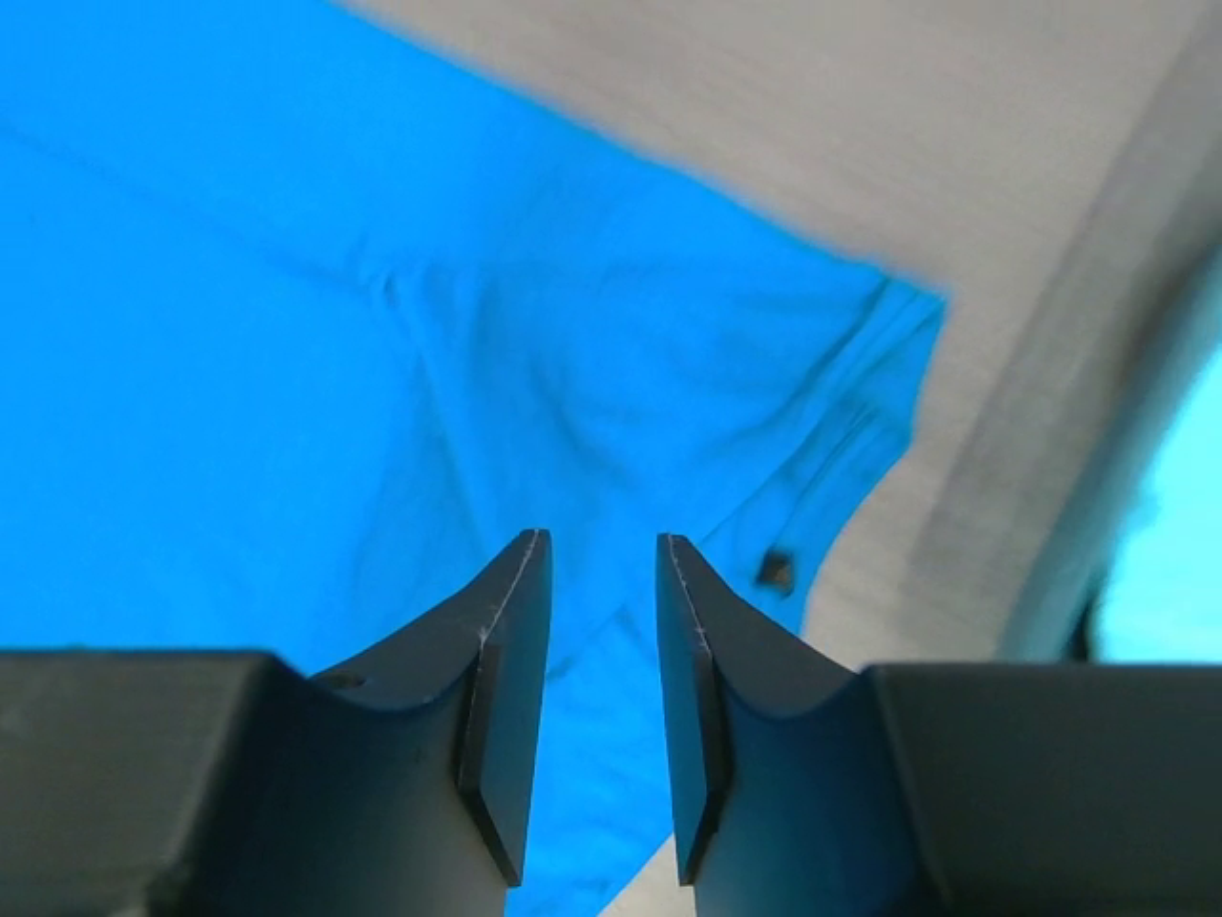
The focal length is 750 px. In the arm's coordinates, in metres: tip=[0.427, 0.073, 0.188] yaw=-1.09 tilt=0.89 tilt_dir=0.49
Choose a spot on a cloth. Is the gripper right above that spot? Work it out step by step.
Cloth: pixel (350, 319)
Going straight down, the gripper lands at: (614, 507)
Error right in the image ≈ -0.113 m
Error up in the image ≈ 0.080 m
Image right, in the arm's axes = (cos(yaw), sin(yaw)) = (cos(-1.09), sin(-1.09)) = (0.462, -0.887)
Image up, in the arm's axes = (-sin(yaw), cos(yaw)) = (0.887, 0.462)
Move = error right · image right + error up · image up = -0.113 · (0.462, -0.887) + 0.080 · (0.887, 0.462) = (0.019, 0.137) m
New position = tip + move = (0.427, 0.073) + (0.019, 0.137) = (0.446, 0.210) m
Length of the move = √(0.019² + 0.137²) = 0.138 m
Lined up (within 0.02 m)? 0.138 ≥ 0.02, so no
